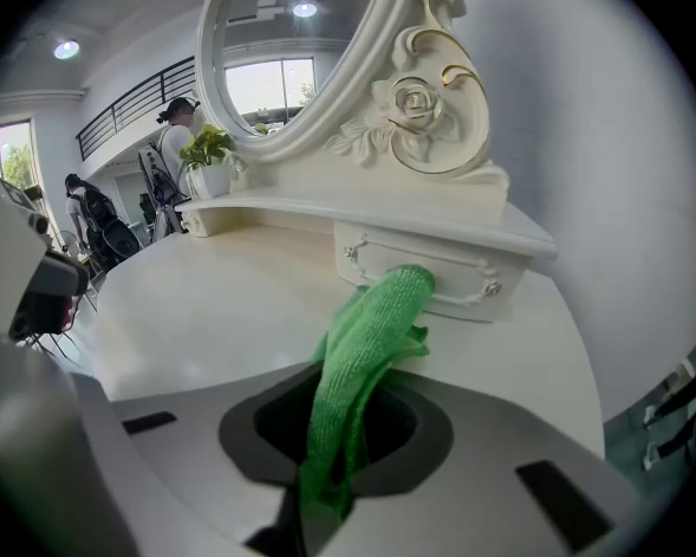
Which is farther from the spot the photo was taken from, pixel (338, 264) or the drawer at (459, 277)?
Pixel (338, 264)

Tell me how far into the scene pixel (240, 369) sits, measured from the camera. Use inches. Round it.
5 inches

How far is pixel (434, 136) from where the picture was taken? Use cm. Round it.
16 centimeters

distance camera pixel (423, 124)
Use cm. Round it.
15 centimeters

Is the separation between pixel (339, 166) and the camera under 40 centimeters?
Yes

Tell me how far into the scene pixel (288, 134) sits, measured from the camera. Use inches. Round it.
9 inches

